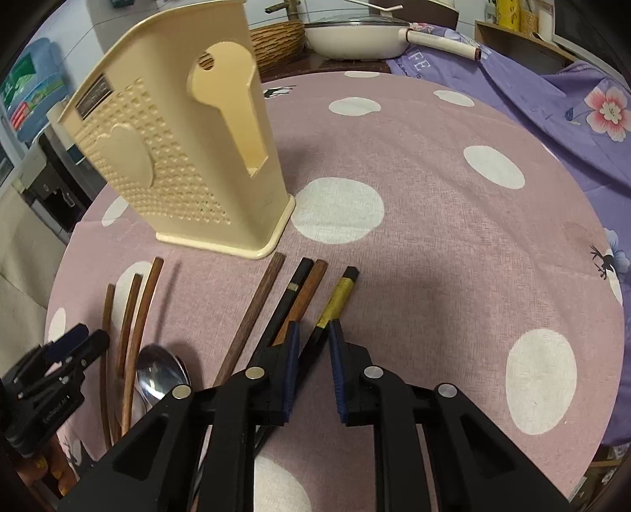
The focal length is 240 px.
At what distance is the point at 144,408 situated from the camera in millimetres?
117

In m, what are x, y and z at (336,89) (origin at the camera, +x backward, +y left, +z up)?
(-0.323, -0.035, 0.290)

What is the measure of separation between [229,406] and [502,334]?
145 mm

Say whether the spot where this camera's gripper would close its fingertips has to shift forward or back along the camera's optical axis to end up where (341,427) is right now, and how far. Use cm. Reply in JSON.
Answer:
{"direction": "back", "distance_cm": 2.6}

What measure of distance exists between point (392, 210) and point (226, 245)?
0.405 feet

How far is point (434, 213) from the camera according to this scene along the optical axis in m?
0.161

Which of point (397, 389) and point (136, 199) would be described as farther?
point (136, 199)

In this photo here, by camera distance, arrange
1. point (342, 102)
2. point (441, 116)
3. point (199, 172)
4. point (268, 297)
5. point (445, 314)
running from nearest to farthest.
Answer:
point (199, 172)
point (445, 314)
point (268, 297)
point (441, 116)
point (342, 102)

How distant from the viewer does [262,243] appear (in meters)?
0.160

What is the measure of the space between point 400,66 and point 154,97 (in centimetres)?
61.7

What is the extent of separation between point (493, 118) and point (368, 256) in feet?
1.068

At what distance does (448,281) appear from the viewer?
132 mm

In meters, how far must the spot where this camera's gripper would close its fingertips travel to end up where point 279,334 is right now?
0.022

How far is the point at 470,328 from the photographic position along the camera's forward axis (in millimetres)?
115

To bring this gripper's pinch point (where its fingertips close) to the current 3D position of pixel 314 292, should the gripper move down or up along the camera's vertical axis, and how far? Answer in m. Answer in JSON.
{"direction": "up", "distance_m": 0.020}

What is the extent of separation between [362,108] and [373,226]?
0.210 meters

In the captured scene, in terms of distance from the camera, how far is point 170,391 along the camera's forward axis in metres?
0.064

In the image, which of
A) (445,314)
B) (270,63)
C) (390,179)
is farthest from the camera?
(270,63)

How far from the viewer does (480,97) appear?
34.9 centimetres

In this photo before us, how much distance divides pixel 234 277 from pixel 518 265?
0.202 meters

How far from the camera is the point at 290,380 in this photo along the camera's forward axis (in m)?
0.080

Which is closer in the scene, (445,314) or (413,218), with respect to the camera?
(445,314)

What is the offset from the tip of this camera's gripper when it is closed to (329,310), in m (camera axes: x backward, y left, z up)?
(-0.005, -0.007, 0.011)

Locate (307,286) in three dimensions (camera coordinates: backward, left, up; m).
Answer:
(-0.143, 0.005, -0.013)

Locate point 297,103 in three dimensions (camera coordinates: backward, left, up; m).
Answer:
(-0.307, 0.026, 0.246)

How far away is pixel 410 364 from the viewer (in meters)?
0.113
